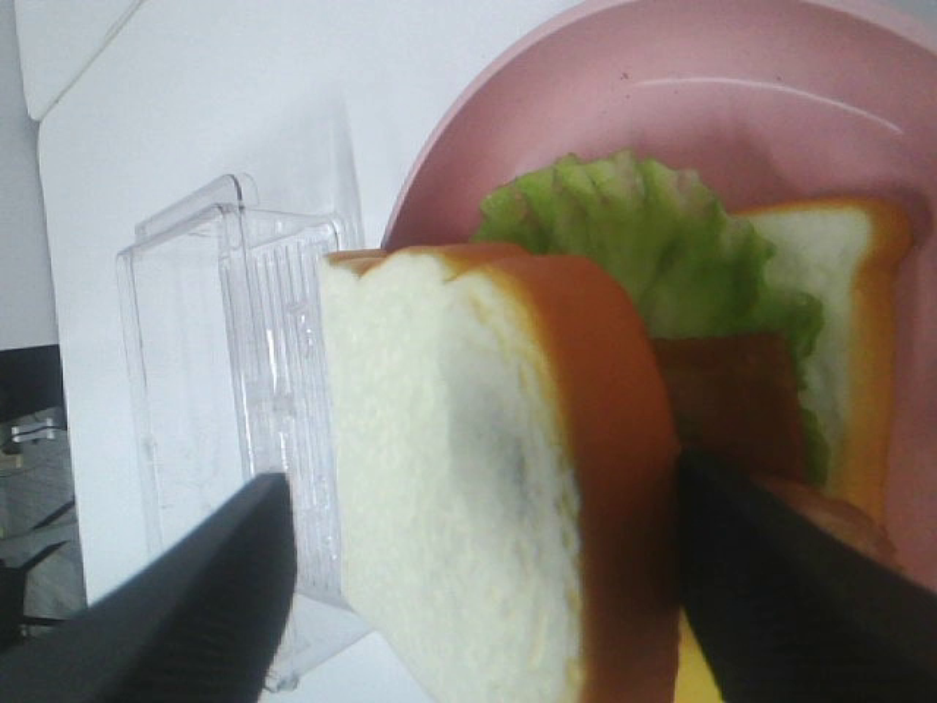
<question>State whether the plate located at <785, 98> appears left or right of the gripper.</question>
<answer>Right.</answer>
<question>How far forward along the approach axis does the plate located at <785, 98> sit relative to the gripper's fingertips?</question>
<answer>6.2 cm.</answer>
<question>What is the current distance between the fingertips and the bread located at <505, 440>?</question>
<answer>1.7 cm.</answer>
